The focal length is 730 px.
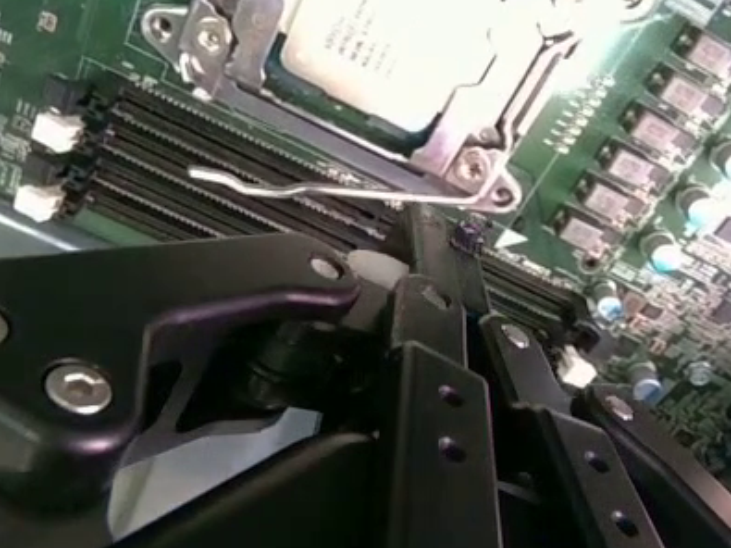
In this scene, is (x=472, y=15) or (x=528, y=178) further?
(x=528, y=178)

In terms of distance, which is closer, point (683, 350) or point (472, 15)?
point (472, 15)

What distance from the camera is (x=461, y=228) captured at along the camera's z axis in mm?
155

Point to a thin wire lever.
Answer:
(317, 189)

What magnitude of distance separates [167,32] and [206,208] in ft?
0.15

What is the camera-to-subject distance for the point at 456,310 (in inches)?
4.73

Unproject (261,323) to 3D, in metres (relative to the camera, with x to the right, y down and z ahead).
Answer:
(-0.014, 0.007, 0.102)

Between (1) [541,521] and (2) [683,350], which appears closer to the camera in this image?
(1) [541,521]

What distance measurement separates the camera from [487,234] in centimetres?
19.8

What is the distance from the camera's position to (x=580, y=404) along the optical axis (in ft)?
0.39

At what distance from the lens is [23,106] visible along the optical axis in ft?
0.62

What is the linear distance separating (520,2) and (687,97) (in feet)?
0.15

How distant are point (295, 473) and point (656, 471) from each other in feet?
0.19

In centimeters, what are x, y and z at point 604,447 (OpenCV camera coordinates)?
(3.2, 2.4, 9.8)

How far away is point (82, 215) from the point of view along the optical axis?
0.662ft

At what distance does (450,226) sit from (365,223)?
0.04 m

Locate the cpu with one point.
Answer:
(391, 10)

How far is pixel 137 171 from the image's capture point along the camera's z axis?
19.2 centimetres

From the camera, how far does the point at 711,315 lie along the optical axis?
0.677 ft
